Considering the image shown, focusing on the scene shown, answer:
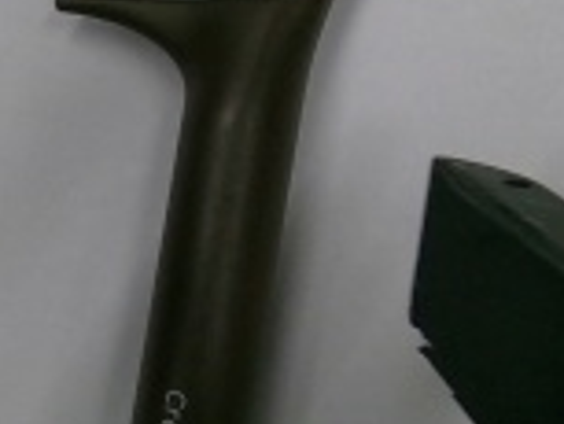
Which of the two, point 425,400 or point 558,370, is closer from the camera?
point 558,370

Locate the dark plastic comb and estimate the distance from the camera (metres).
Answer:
(226, 226), 0.125 metres

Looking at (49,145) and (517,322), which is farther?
(49,145)

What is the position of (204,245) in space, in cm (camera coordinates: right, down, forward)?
(-1.2, 0.5, 12.4)

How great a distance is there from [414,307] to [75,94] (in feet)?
0.237

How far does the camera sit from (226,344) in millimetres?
124

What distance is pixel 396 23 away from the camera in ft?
0.457

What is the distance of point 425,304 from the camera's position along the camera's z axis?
103 millimetres

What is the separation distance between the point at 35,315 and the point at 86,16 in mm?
54

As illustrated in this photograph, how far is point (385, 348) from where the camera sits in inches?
5.45

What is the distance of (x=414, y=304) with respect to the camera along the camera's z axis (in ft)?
0.347

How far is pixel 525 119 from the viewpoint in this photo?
0.138m

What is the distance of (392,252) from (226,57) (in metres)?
0.042

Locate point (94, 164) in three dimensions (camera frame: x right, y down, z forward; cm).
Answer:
(-3.4, -0.9, 14.1)

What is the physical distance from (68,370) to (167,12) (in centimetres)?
6.5

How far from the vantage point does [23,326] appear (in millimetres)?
141

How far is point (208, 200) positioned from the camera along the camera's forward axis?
4.92 inches
